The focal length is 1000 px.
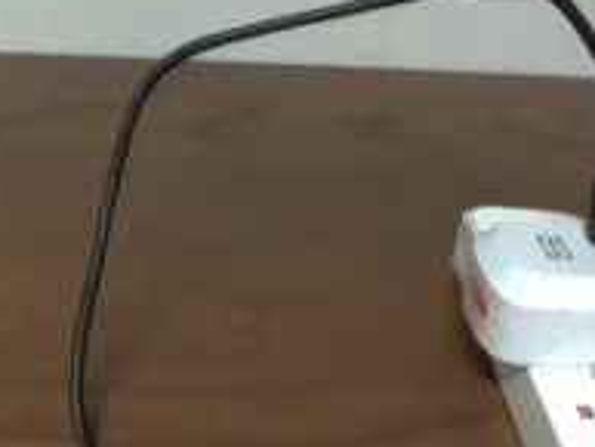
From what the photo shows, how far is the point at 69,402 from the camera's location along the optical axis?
34.2cm

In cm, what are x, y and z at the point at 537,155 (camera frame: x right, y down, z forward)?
(12.0, -3.5, 52.8)

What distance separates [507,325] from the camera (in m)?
0.346

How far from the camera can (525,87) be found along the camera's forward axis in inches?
23.57

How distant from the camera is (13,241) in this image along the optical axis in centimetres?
42.5

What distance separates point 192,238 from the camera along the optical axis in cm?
43.9

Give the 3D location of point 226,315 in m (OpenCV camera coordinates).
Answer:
(-0.029, 0.036, 0.394)

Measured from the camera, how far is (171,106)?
550mm

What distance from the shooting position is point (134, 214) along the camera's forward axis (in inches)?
17.74

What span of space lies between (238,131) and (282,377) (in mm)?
196

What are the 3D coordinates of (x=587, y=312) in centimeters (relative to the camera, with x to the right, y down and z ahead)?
(9.3, 2.9, 34.1)

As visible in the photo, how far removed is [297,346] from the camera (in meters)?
0.383

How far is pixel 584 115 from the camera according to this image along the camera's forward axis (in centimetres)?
57.0
